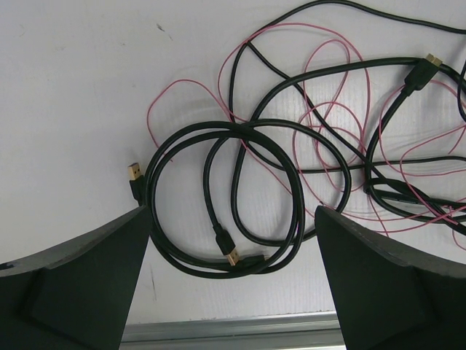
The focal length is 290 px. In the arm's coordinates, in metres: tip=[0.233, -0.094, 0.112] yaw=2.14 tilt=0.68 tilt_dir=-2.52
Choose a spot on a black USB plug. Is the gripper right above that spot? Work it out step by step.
Black USB plug: at (421, 74)
Going straight down, the gripper lands at: (238, 176)
Offset right in the image ≈ 0.139 m
Offset up in the image ≈ 0.080 m
Image right, in the arm's axes = (cos(yaw), sin(yaw)) = (cos(2.14), sin(2.14)) = (-0.539, 0.842)
Image up, in the arm's axes = (-sin(yaw), cos(yaw)) = (-0.842, -0.539)
Move = offset right × image right + offset up × image up = 0.139 × (-0.539, 0.842) + 0.080 × (-0.842, -0.539) = (-0.142, 0.074) m
New position = tip + move = (0.233, -0.094) + (-0.142, 0.074) = (0.091, -0.020) m
Length of the move = √((-0.142)² + 0.074²) = 0.160 m
Lined up (within 0.02 m)? 0.160 ≥ 0.02, so no
